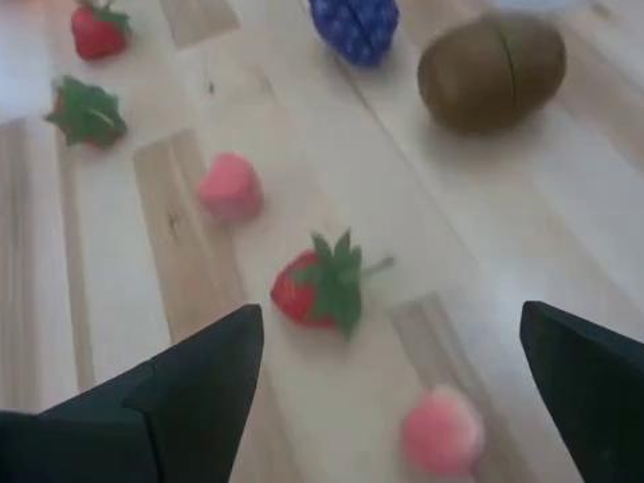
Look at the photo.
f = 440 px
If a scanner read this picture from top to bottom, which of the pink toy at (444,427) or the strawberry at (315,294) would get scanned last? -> The pink toy
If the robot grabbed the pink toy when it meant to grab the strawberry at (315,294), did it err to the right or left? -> Right
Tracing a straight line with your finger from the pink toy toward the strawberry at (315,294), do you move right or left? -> Left
